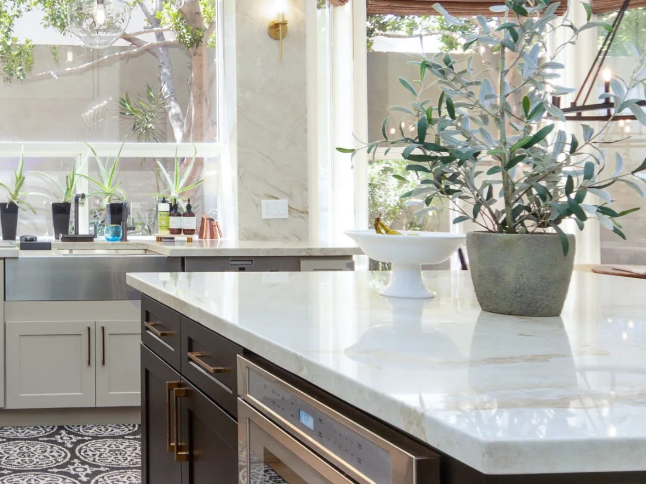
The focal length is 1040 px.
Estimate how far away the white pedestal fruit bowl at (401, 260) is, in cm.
226.6
